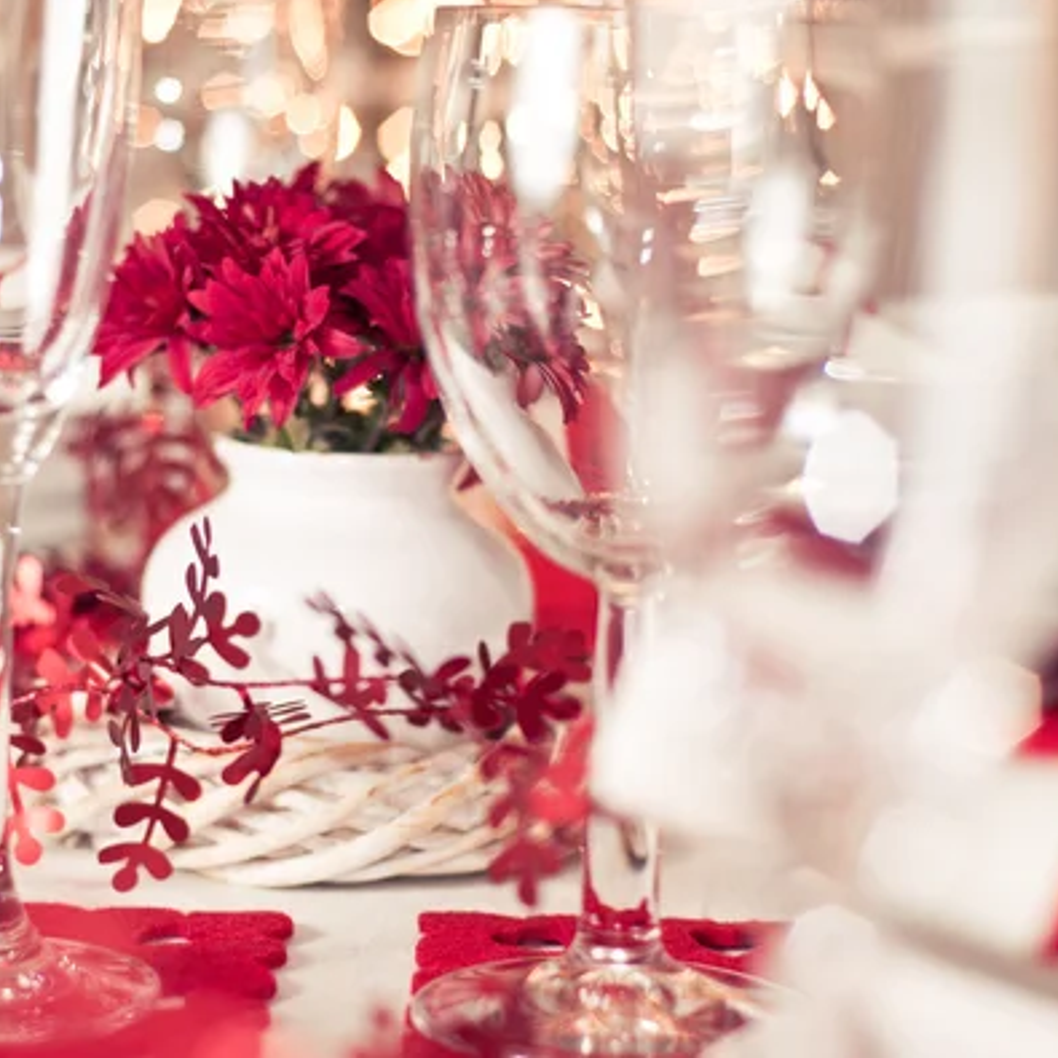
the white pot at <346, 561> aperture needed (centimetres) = 10.2
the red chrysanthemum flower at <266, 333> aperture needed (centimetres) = 4.4
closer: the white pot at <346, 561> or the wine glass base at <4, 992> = wine glass base
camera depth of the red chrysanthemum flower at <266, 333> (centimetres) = 88.5
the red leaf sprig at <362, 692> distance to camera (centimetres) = 87.8
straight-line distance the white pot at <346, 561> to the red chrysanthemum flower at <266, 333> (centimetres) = 6.6
